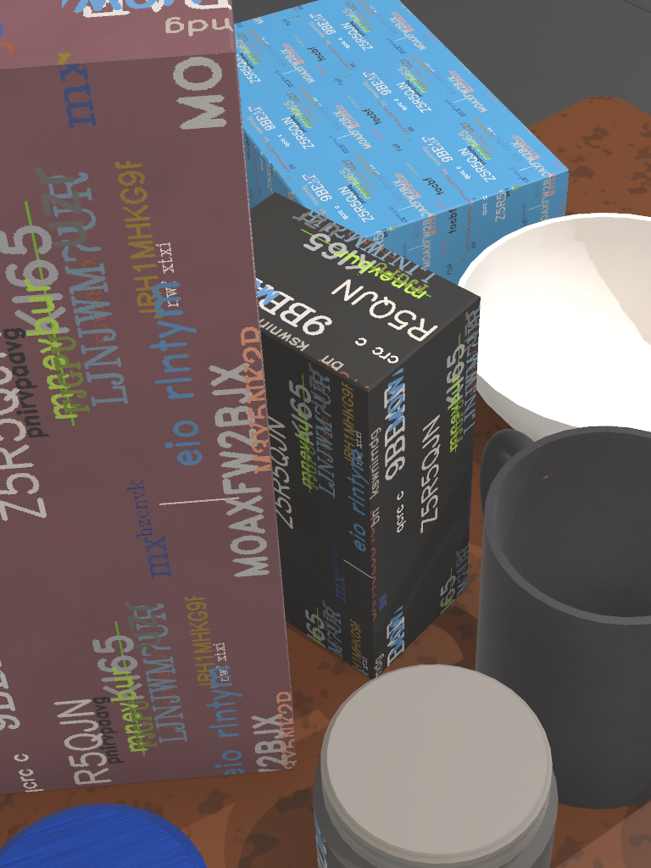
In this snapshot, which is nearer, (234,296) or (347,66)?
(234,296)

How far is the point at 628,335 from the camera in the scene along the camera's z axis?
0.730 m

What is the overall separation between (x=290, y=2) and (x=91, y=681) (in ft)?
1.816

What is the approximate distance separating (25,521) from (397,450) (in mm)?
130

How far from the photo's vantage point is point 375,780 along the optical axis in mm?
457

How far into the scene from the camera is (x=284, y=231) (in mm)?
551

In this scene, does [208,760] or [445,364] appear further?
[208,760]

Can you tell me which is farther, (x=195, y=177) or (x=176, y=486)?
(x=176, y=486)

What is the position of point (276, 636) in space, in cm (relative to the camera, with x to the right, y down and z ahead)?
(-1.6, 6.7, 52.1)

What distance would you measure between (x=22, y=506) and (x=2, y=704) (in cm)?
10.2

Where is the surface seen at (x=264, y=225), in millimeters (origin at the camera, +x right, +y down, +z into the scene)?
(-21, -73, 553)

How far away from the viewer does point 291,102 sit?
0.781 m

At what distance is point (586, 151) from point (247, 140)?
0.630 feet

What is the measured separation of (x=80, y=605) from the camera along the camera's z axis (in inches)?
19.75

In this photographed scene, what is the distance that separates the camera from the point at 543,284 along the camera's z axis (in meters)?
0.729

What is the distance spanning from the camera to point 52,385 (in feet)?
1.417

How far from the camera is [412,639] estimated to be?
616mm

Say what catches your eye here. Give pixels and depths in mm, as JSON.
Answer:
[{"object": "box", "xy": [364, 431], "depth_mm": 508}, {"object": "jar", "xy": [435, 776], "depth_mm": 457}]
